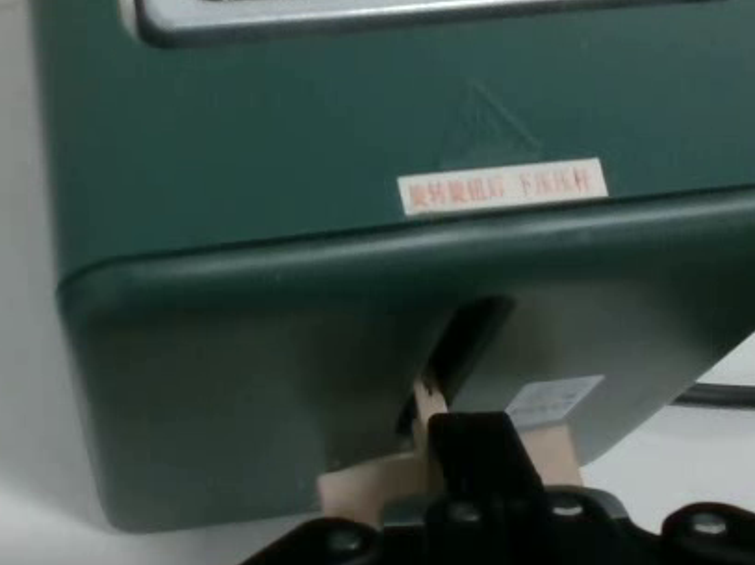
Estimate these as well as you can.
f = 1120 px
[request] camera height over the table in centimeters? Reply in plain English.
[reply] The camera is at 29.9 cm.
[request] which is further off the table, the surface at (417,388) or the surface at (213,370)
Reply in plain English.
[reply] It's the surface at (213,370).
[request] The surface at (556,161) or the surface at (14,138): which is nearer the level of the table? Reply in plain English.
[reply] The surface at (14,138) is lower.
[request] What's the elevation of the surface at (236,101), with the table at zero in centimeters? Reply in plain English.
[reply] Its height is 16.0 cm.
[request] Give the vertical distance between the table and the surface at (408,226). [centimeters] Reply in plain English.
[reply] It's 16.1 cm up.
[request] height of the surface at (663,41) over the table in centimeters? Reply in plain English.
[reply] Its height is 16.3 cm.
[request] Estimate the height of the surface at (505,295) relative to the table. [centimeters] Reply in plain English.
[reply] It's 14.9 cm up.
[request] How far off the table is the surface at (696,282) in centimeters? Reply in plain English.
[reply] Its height is 14.7 cm.
